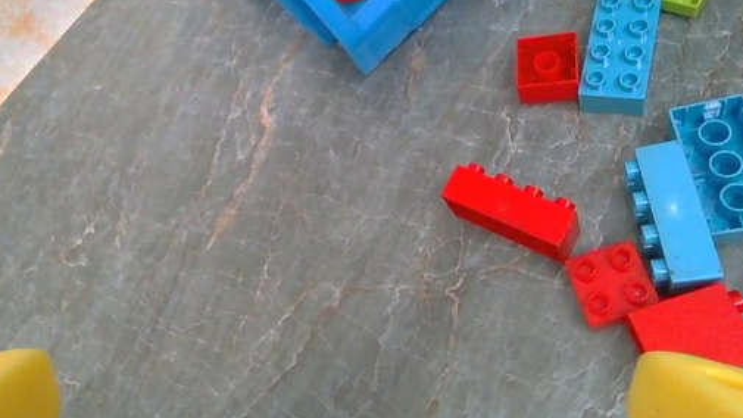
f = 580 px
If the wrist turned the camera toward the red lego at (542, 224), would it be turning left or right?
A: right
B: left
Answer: A
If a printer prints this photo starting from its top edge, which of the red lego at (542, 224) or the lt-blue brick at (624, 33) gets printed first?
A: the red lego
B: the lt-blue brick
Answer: B
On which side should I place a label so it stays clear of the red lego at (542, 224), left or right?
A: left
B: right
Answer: A
